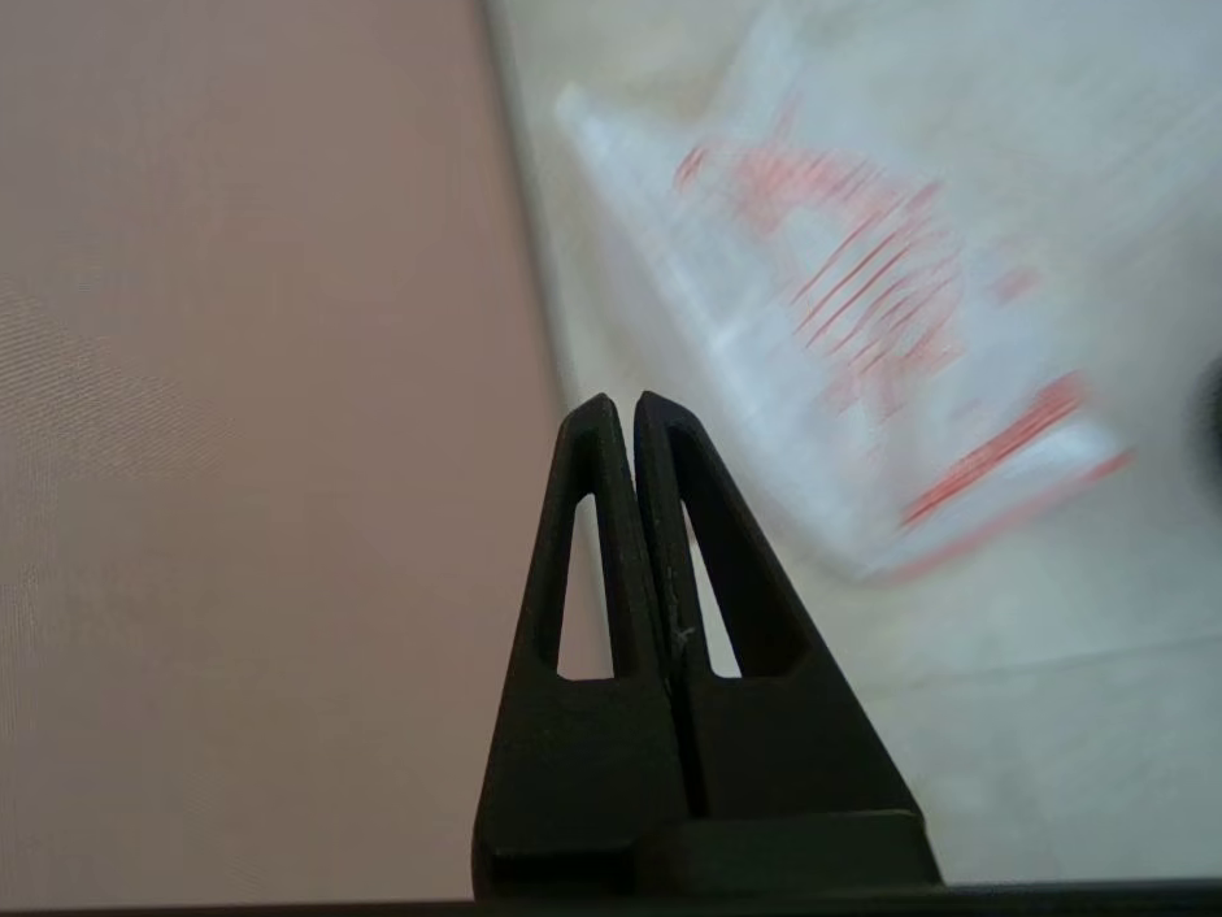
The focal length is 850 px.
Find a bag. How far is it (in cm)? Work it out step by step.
Pixel: (820, 301)
Edge pixels: (719, 95), (962, 548)
Span in the image = sqrt((962 - 719)^2 + (548 - 95)^2) = 514 px
Actual span ≈ 43.8 cm
Distance from the camera = focal length * actual span / span in the image = 850 * 43.8 / 514 = 72.4 cm
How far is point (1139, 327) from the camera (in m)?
0.701
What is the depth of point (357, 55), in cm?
52.0
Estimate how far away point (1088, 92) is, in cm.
75.5
